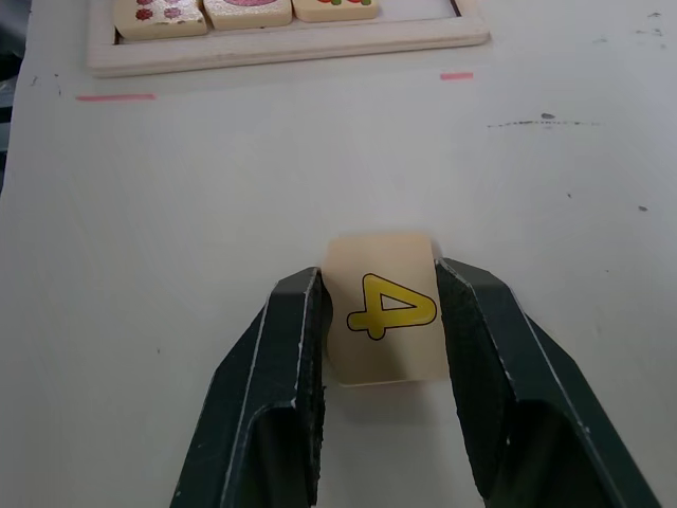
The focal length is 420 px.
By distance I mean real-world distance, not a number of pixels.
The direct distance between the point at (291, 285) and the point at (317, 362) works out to 1.8 cm.
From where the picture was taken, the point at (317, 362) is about 8.0 cm away.
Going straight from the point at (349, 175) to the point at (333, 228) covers 1.7 cm.
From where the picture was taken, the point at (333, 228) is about 11.1 cm away.
